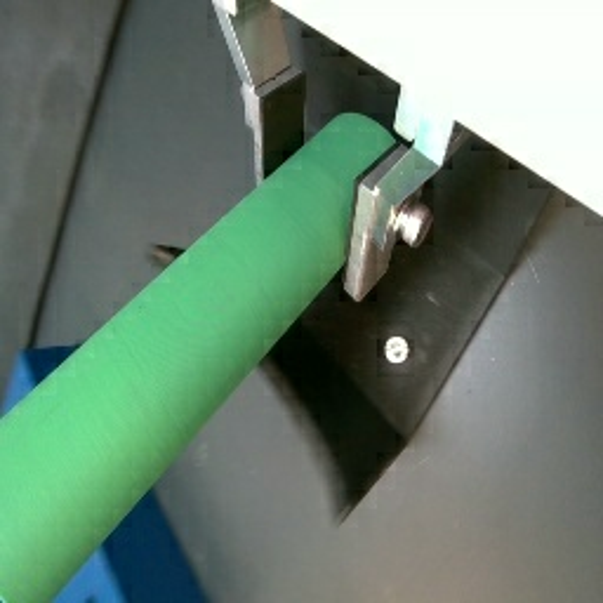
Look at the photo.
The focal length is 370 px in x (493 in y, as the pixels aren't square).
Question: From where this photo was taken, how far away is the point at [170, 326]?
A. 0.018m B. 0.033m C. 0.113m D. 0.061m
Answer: C

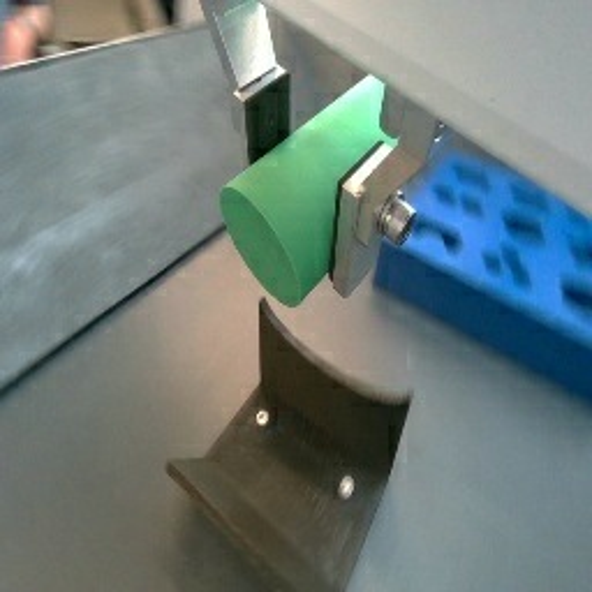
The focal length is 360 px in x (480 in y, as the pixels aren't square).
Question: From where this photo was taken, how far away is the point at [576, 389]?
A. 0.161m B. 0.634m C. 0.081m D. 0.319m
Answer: D

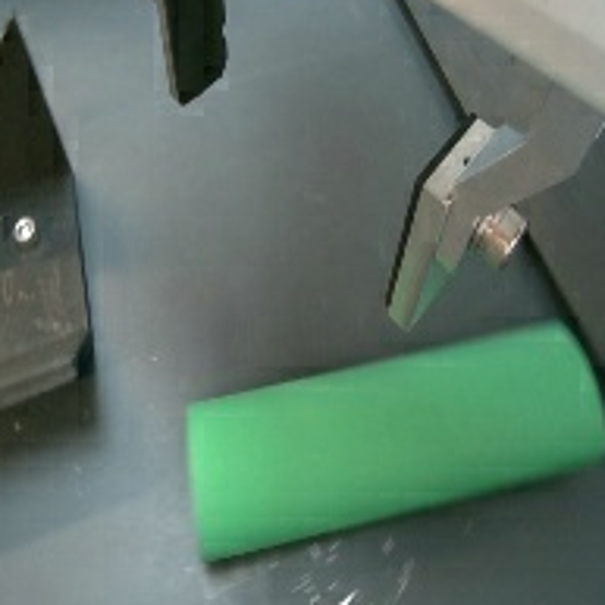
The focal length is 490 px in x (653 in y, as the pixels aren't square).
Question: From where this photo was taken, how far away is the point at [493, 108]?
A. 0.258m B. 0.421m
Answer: A

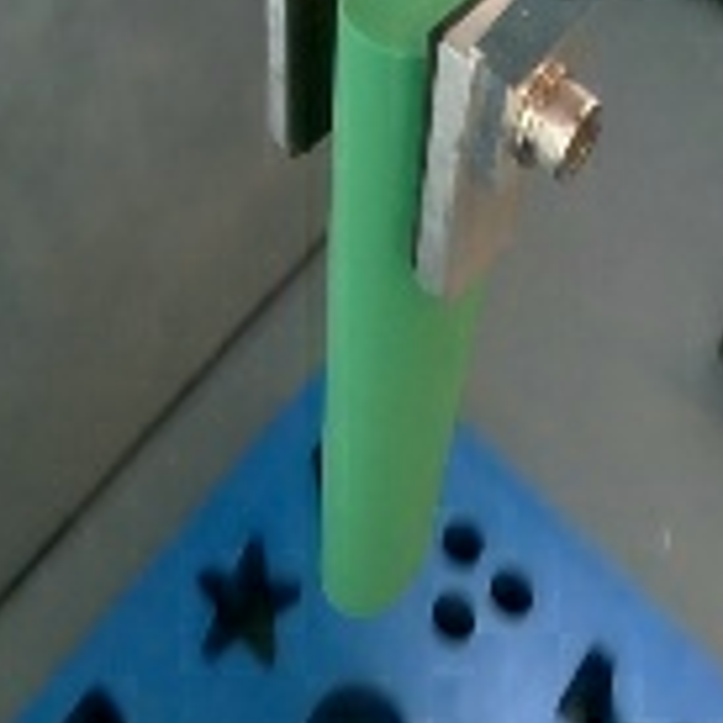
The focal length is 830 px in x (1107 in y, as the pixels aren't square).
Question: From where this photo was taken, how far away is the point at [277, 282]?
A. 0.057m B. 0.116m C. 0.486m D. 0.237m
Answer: C

